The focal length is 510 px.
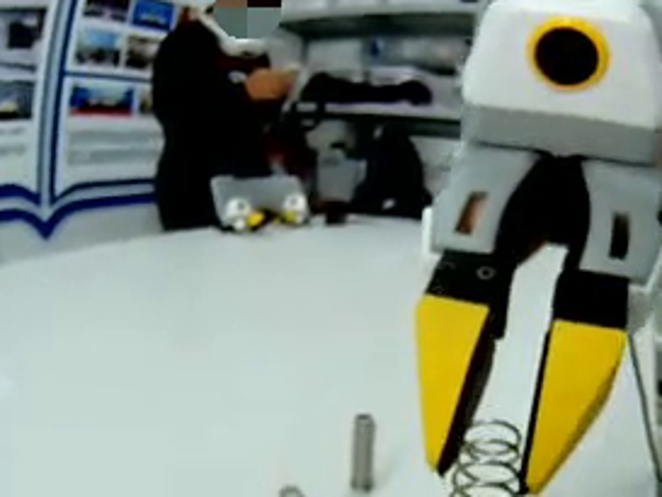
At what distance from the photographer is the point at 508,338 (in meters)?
0.668

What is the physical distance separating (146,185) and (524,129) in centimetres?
264.1

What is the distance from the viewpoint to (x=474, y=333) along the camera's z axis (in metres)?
0.131

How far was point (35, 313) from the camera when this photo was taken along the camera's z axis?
66.6cm

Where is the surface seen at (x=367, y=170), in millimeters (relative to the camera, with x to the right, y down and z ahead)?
(175, -392, 2582)

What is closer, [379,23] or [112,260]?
[112,260]

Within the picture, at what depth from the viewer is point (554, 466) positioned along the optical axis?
4.09 inches

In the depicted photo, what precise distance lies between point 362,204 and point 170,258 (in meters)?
1.605

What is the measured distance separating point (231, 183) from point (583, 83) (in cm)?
149.0

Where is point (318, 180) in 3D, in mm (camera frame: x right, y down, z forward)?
(-76, -384, 2912)

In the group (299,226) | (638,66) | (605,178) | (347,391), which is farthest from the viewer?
(299,226)

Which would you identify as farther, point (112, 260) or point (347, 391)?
point (112, 260)

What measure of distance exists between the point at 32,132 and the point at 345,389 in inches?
83.88

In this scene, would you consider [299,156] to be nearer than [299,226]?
No

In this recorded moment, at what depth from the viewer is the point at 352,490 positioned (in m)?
0.333

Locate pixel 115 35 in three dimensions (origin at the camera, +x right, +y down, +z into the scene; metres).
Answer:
(-1.090, -1.040, 2.201)

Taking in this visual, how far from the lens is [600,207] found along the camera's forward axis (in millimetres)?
157

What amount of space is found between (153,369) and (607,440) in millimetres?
463

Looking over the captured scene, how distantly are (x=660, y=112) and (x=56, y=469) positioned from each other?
0.431 meters

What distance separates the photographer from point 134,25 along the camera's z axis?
227.9 cm

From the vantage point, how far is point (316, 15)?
279.5 cm

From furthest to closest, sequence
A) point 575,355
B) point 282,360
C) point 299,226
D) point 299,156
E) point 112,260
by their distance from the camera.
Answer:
1. point 299,156
2. point 299,226
3. point 112,260
4. point 282,360
5. point 575,355

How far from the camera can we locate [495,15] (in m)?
0.160
